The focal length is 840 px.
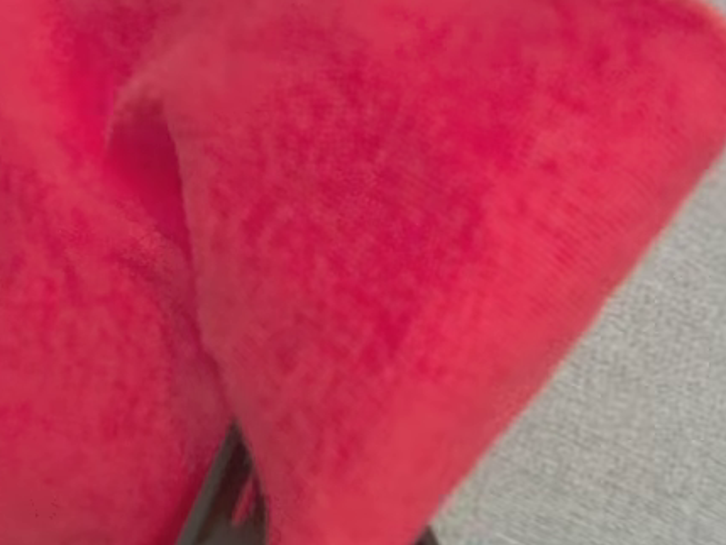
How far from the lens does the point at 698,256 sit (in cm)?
25.0

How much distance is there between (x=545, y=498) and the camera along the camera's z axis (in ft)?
0.70

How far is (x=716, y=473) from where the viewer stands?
0.766 ft

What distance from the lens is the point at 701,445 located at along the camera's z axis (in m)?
0.23
